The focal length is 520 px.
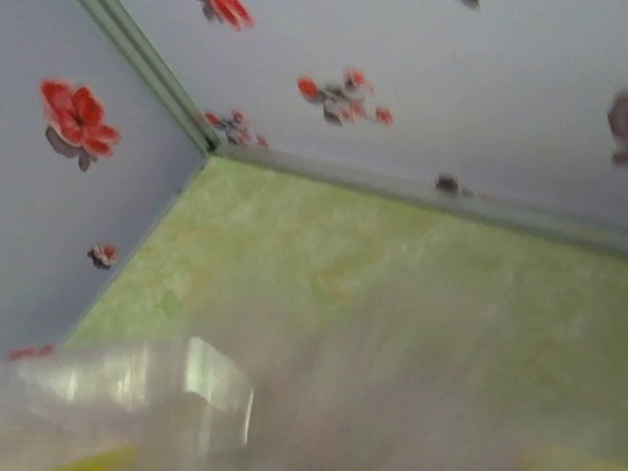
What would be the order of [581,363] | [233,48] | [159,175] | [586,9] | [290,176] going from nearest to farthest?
[586,9]
[581,363]
[233,48]
[290,176]
[159,175]

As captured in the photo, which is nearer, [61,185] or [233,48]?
[233,48]

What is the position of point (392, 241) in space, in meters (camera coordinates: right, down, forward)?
(0.079, 0.007, 0.526)

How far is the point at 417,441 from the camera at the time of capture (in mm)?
399

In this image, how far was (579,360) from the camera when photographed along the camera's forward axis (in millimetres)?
386

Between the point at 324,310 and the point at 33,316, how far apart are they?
0.42m

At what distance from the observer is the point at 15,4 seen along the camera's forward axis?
0.58 meters

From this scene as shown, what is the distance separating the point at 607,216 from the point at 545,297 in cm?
9.6

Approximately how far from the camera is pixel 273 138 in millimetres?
695

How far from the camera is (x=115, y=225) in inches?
29.02

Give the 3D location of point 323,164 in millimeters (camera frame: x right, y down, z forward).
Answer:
(12, -88, 652)

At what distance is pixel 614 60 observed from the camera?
339 millimetres

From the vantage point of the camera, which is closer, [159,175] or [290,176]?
[290,176]

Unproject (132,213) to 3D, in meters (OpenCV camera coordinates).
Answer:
(-0.264, -0.031, 0.753)

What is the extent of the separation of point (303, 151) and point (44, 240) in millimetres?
357

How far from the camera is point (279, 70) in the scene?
564 millimetres

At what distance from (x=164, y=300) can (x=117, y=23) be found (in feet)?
1.14

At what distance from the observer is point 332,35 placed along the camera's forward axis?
0.47 metres

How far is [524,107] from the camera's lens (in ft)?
1.35

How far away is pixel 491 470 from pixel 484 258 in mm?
186

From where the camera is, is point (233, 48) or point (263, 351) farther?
point (233, 48)

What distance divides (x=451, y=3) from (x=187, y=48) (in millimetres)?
369

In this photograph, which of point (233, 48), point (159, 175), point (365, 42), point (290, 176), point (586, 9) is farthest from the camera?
point (159, 175)
